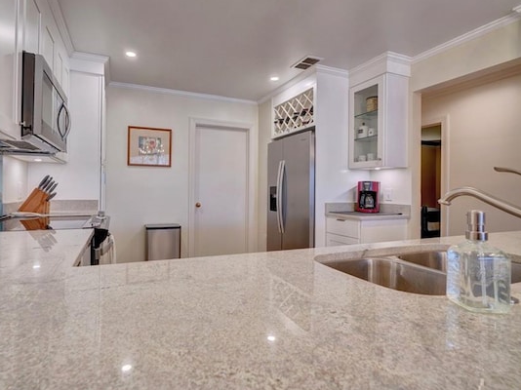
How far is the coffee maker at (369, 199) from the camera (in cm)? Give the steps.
Edges: (367, 180), (367, 213)
Physical span ~ 33.9 cm
Apparent span = 213 - 180 = 33 px
Focal length ~ 290 px
Distance = focal length * physical span / apparent span = 290 * 33.9 / 33 = 297.9 cm
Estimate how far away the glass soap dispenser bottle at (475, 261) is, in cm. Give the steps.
Edges: (479, 210), (479, 311)
Physical span ~ 20.6 cm
Apparent span = 311 - 210 = 101 px
Distance = focal length * physical span / apparent span = 290 * 20.6 / 101 = 59.1 cm
